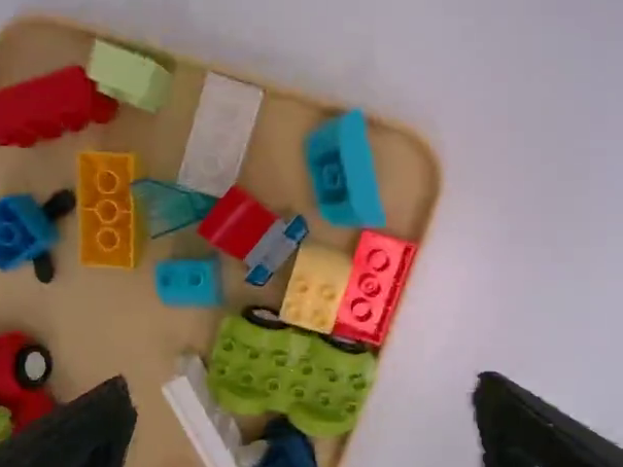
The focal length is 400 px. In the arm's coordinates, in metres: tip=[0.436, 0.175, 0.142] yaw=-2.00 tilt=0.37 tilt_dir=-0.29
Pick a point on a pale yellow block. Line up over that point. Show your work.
Pale yellow block: at (316, 289)
Spot straight below the gripper: (316, 286)
Offset right in the image ≈ 0.000 m
Offset up in the image ≈ -0.002 m
Image right, in the arm's axes = (cos(yaw), sin(yaw)) = (cos(-2.00), sin(-2.00)) = (-0.416, -0.909)
Image up, in the arm's axes = (-sin(yaw), cos(yaw)) = (0.909, -0.416)
Move = offset right · image right + offset up · image up = 0.000 · (-0.416, -0.909) + (-0.002) · (0.909, -0.416) = (-0.002, 0.001) m
New position = tip + move = (0.436, 0.175) + (-0.002, 0.001) = (0.434, 0.176) m
Length of the move = √((-0.002)² + 0.001²) = 0.002 m
Lined up before the move (within 0.02 m)? 0.002 < 0.02, so yes
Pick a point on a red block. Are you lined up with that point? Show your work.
Red block: at (375, 287)
Spot straight below the gripper: (316, 286)
Offset right in the image ≈ 0.035 m
Offset up in the image ≈ -0.002 m
Image right, in the arm's axes = (cos(yaw), sin(yaw)) = (cos(-2.00), sin(-2.00)) = (-0.416, -0.909)
Image up, in the arm's axes = (-sin(yaw), cos(yaw)) = (0.909, -0.416)
Move = offset right · image right + offset up · image up = 0.035 · (-0.416, -0.909) + (-0.002) · (0.909, -0.416) = (-0.016, -0.031) m
New position = tip + move = (0.436, 0.175) + (-0.016, -0.031) = (0.420, 0.144) m
Length of the move = √((-0.016)² + (-0.031)²) = 0.035 m
Lined up (within 0.02 m)? 0.035 ≥ 0.02, so no
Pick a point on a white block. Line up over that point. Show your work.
White block: at (219, 135)
Spot straight below the gripper: (316, 286)
Offset right in the image ≈ -0.055 m
Offset up in the image ≈ 0.087 m
Image right, in the arm's axes = (cos(yaw), sin(yaw)) = (cos(-2.00), sin(-2.00)) = (-0.416, -0.909)
Image up, in the arm's axes = (-sin(yaw), cos(yaw)) = (0.909, -0.416)
Move = offset right · image right + offset up · image up = -0.055 · (-0.416, -0.909) + 0.087 · (0.909, -0.416) = (0.102, 0.014) m
New position = tip + move = (0.436, 0.175) + (0.102, 0.014) = (0.538, 0.189) m
Length of the move = √(0.102² + 0.014²) = 0.103 m
Lined up before the move (within 0.02 m)? 0.103 ≥ 0.02, so no
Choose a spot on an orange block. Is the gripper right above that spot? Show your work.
Orange block: at (106, 211)
Spot straight below the gripper: (316, 286)
Offset right in the image ≈ -0.120 m
Offset up in the image ≈ 0.044 m
Image right, in the arm's axes = (cos(yaw), sin(yaw)) = (cos(-2.00), sin(-2.00)) = (-0.416, -0.909)
Image up, in the arm's axes = (-sin(yaw), cos(yaw)) = (0.909, -0.416)
Move = offset right · image right + offset up · image up = -0.120 · (-0.416, -0.909) + 0.044 · (0.909, -0.416) = (0.090, 0.091) m
New position = tip + move = (0.436, 0.175) + (0.090, 0.091) = (0.526, 0.266) m
Length of the move = √(0.090² + 0.091²) = 0.128 m
Lined up (within 0.02 m)? 0.128 ≥ 0.02, so no
